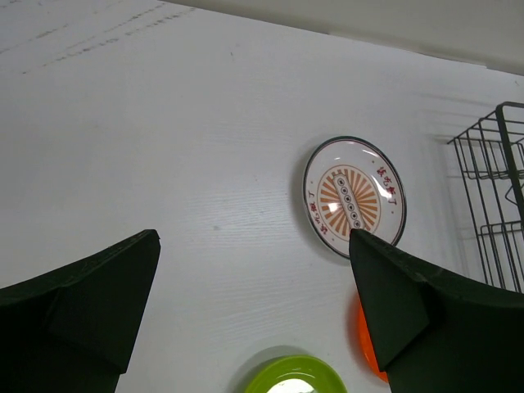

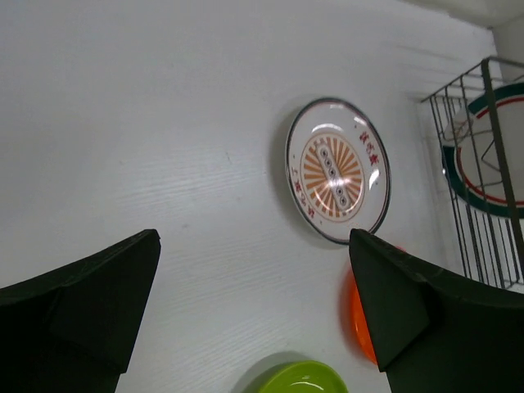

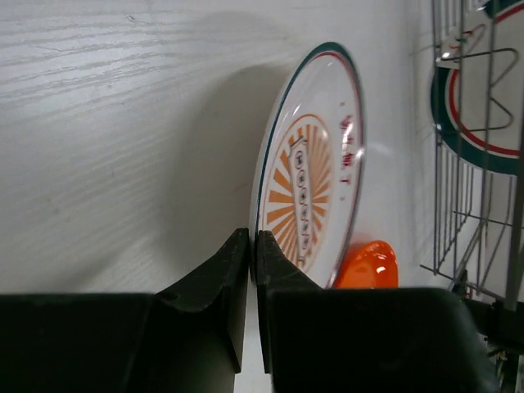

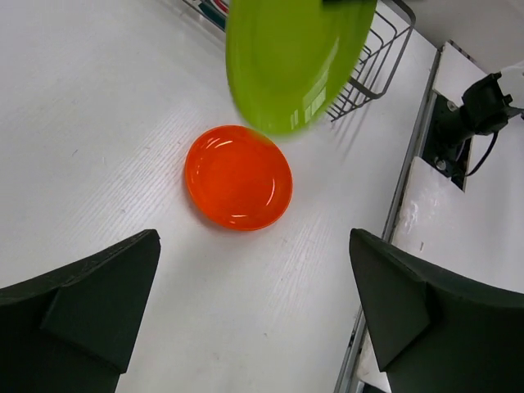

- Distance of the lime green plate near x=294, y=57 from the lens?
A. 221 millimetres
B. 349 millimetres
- A.
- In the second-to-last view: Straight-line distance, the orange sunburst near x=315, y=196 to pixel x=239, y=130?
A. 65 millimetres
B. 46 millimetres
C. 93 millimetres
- C.
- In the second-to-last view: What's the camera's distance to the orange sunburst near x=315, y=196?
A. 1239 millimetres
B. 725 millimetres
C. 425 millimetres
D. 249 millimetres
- D.
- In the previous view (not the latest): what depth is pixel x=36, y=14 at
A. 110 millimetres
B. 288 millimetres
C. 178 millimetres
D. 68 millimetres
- A.
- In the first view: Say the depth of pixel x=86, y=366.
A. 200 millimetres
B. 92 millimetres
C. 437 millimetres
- B.
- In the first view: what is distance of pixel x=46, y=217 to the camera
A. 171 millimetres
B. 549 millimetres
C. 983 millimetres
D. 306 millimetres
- D.
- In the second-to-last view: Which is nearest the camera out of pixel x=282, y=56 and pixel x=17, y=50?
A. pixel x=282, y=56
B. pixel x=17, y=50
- B.
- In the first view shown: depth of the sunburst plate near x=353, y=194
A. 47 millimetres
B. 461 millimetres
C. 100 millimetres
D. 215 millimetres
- B.
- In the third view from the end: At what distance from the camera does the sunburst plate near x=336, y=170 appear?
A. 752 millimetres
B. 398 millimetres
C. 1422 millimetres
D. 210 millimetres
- B.
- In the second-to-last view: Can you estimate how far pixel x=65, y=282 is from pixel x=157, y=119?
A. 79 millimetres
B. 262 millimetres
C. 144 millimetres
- A.
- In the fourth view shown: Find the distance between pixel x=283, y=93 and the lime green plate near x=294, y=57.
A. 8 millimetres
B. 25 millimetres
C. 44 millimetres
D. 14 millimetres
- B.
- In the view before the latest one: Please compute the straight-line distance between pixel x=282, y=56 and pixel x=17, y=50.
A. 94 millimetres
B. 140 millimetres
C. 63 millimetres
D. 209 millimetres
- B.
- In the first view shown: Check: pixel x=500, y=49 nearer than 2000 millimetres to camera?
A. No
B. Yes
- B.
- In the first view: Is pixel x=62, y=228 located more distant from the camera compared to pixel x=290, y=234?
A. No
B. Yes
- A.
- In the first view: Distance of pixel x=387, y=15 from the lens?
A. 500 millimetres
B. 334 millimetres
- A.
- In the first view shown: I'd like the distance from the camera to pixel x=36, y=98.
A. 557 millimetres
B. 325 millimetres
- B.
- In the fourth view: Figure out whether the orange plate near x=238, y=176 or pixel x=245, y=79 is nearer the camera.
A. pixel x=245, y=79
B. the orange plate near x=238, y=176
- A.
